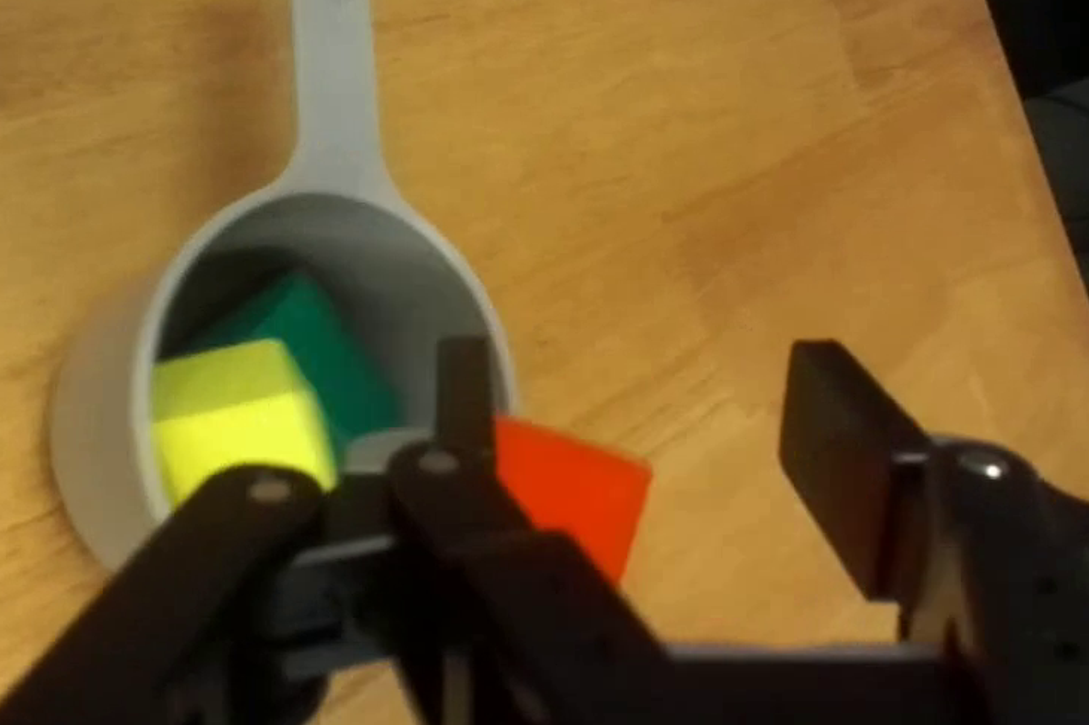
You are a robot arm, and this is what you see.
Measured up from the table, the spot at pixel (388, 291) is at 33 millimetres.
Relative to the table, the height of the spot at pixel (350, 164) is 52 millimetres.
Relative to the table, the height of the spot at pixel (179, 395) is 46 millimetres.
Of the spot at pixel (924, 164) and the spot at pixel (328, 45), the spot at pixel (328, 45) is higher.
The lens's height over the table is 230 millimetres.
